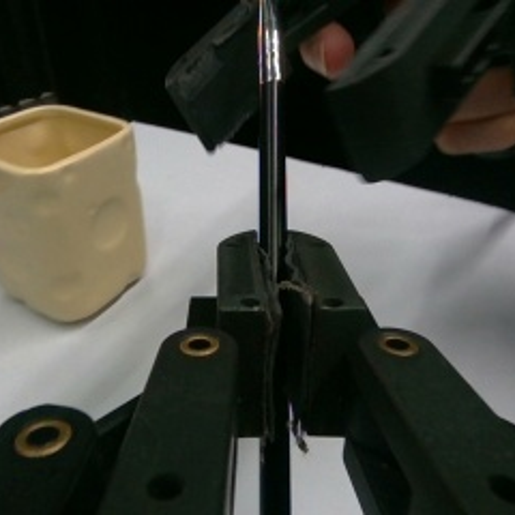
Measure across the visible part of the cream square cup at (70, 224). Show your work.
True span ≈ 13.6 cm
Endpoints: (29, 110), (101, 308)
Apparent span = √((101 - 29)² + (308 - 110)²) = 211 px
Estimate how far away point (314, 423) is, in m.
0.083
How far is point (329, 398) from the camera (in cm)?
8.2
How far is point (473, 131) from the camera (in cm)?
17.2
